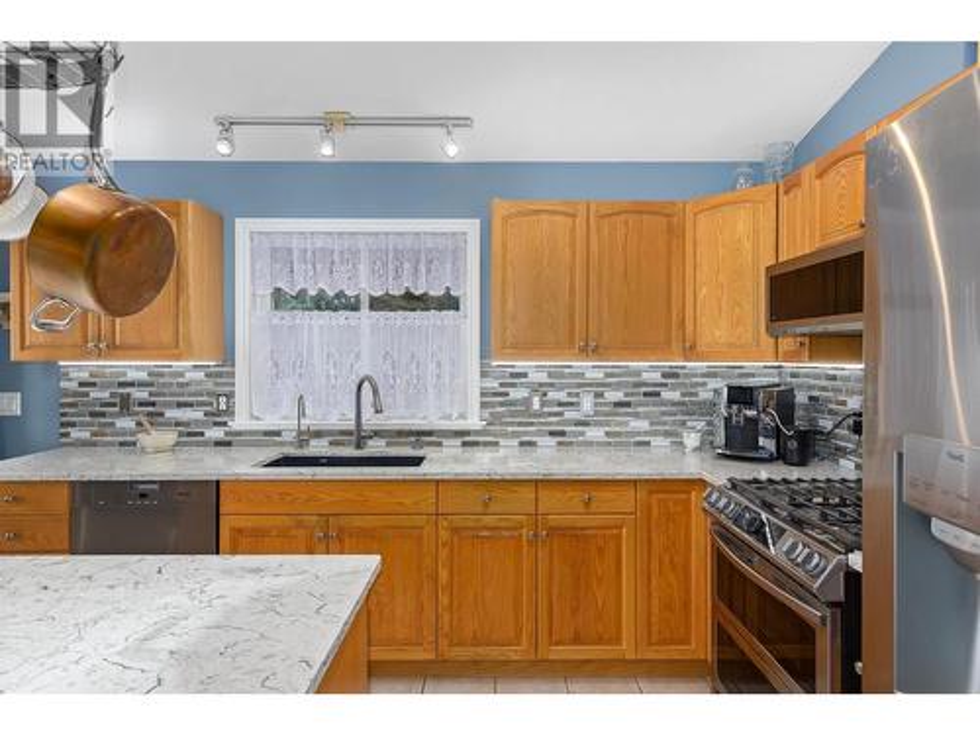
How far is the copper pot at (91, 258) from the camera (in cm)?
107.7
